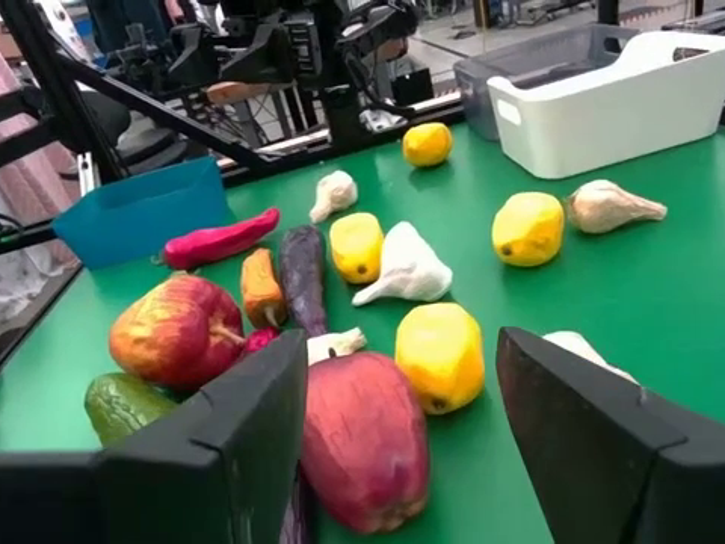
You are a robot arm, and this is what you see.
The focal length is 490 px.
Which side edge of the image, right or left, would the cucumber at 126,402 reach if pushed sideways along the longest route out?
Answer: right
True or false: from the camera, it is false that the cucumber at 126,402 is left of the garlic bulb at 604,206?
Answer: false
